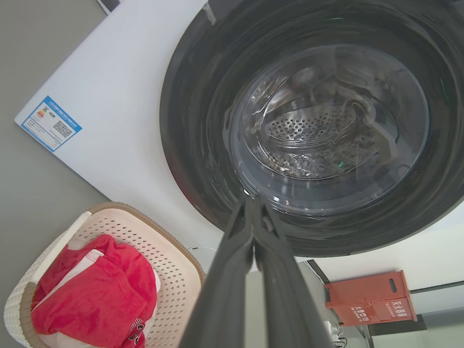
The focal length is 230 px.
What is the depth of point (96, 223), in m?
0.398
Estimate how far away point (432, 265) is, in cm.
118.4
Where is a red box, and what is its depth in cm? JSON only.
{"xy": [368, 297], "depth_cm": 119.6}
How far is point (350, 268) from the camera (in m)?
1.243
